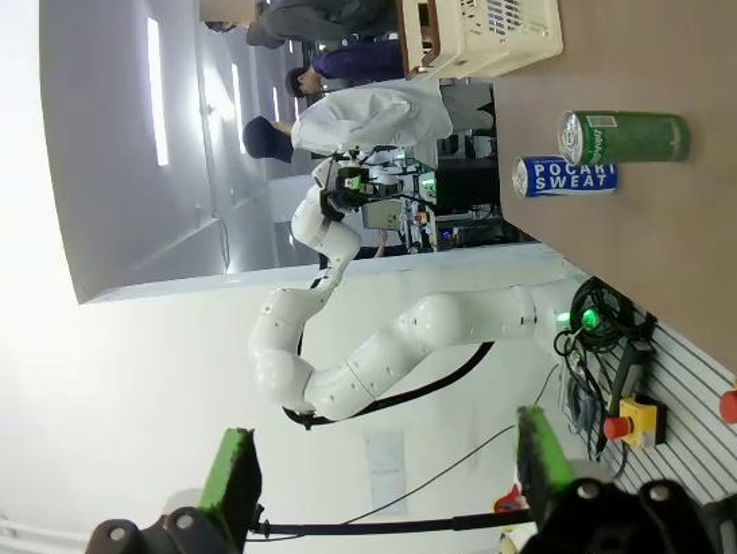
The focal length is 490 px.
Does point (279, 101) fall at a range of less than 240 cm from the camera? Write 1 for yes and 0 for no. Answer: 0
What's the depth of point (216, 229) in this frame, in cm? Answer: 416.4 cm
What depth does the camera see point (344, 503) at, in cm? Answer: 224.0 cm
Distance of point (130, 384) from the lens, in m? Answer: 2.076 m
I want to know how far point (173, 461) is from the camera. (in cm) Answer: 218.1 cm
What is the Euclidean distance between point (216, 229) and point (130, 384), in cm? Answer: 229.5 cm
